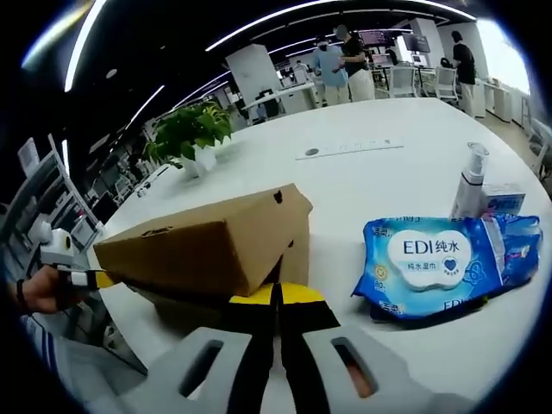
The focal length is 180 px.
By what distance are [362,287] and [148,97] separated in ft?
21.30

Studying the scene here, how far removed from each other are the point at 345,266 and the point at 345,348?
17.1 centimetres

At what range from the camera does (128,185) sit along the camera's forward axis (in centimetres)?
385.5

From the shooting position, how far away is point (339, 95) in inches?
85.89

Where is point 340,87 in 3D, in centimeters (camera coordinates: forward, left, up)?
(207.8, -89.6, 165.3)

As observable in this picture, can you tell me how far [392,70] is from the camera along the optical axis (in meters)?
1.33

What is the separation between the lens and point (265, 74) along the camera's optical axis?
446.1cm

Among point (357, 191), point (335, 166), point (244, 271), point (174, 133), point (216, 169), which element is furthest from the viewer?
point (216, 169)

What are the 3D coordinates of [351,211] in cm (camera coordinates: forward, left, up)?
(27.2, -11.8, -1.2)

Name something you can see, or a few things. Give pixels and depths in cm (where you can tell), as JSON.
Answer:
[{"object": "bottle", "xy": [470, 181]}, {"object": "plant", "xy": [185, 128], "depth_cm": 54.9}, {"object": "tilted lid", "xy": [203, 246], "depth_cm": 8.7}, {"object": "wipes pack", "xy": [440, 266]}]

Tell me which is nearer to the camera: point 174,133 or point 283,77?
point 174,133

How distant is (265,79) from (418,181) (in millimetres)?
5729

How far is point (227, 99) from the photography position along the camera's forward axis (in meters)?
5.10

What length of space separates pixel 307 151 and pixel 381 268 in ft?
1.32

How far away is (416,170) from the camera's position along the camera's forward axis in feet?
0.91

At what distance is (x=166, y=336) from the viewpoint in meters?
0.19

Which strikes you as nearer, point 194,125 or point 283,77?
point 194,125

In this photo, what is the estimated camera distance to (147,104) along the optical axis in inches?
160.61
